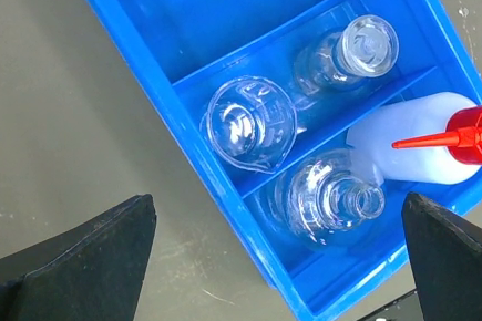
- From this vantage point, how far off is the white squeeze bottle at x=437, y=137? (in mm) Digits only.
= 225
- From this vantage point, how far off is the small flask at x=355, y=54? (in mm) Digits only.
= 267
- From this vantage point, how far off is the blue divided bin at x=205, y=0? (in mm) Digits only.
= 332
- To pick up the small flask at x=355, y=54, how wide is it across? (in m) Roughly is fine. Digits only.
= 0.04
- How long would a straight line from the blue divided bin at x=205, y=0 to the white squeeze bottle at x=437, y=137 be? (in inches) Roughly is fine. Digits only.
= 8
